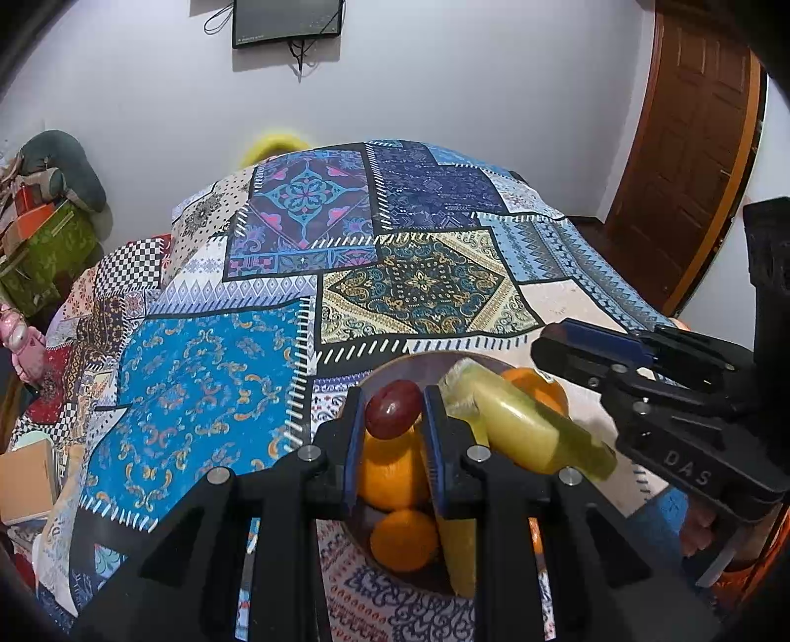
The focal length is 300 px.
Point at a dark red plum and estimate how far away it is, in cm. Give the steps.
Position in the image: (393, 410)
Endpoints: (376, 392), (411, 427)
Size in the image = sqrt((411 - 376)^2 + (427 - 392)^2) = 49 px
True size: about 1.9 cm
Distance from the camera = focal length * true size / size in the image = 300 * 1.9 / 49 = 11.6 cm
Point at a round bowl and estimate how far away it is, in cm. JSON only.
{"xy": [395, 363], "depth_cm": 23.8}
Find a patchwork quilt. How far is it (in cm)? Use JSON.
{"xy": [277, 296], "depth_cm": 33.3}
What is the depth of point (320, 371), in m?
0.252
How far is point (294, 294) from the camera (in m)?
0.330
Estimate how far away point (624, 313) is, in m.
0.296
